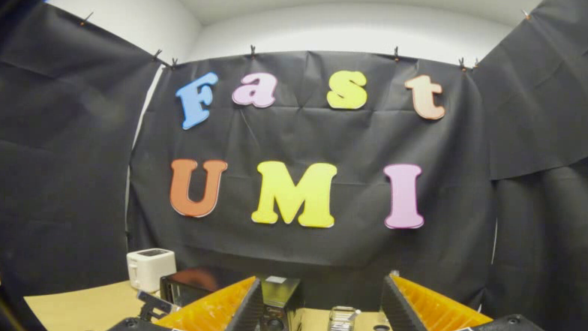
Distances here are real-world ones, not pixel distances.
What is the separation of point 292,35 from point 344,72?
0.987m

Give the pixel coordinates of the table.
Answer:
(71, 308)

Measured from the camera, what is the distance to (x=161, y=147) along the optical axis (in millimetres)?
1223

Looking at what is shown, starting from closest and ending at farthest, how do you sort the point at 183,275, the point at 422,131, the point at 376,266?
the point at 183,275 → the point at 376,266 → the point at 422,131

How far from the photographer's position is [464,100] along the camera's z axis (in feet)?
3.348

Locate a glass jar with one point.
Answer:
[342,323]

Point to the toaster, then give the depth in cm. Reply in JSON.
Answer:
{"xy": [150, 268], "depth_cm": 70.8}

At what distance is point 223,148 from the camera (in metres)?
1.151

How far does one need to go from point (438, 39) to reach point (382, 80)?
45.40 inches

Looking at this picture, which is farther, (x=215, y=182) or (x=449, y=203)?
(x=215, y=182)

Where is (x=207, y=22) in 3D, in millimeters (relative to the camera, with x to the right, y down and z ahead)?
(-1098, -1975, 2296)

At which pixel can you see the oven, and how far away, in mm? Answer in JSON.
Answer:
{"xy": [280, 316], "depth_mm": 408}

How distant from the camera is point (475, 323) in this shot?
0.194 ft

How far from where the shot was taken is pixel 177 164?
1156 mm

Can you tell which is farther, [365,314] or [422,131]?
[422,131]

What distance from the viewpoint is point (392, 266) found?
0.832 m

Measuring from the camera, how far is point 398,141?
1025 millimetres

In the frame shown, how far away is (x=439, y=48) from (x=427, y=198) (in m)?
1.564

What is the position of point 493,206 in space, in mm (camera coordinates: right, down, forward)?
(862, 183, 765)

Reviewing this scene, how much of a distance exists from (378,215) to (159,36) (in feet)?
7.727

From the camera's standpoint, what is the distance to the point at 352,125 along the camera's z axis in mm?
1098
